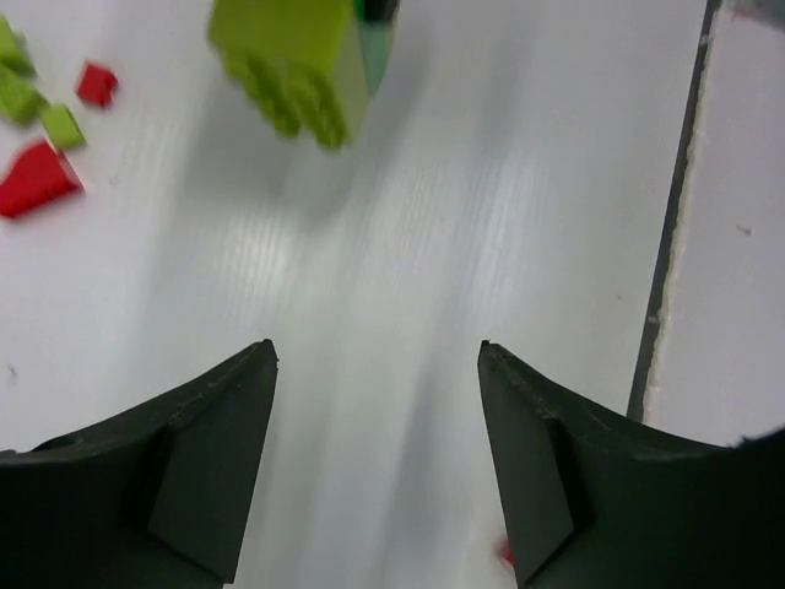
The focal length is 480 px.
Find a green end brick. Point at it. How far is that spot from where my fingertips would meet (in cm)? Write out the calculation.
Where the fingertips would meet: at (375, 354), depth ≈ 14.9 cm
Green end brick: at (58, 122), depth ≈ 20.0 cm
Ahead = object depth - fingertip depth = 20.0 - 14.9 = 5.1 cm
Right of the fingertips ≈ -13.6 cm
Down from the fingertips ≈ -9.1 cm
Distance = √(ahead² + right² + down²) = √(5.1² + (-13.6)² + (-9.1)²) = 17.1 cm
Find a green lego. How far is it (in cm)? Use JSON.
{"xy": [26, 68], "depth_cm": 20.0}
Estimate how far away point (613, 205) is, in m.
0.259
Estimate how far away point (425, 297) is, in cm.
23.6
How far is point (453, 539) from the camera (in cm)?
23.5
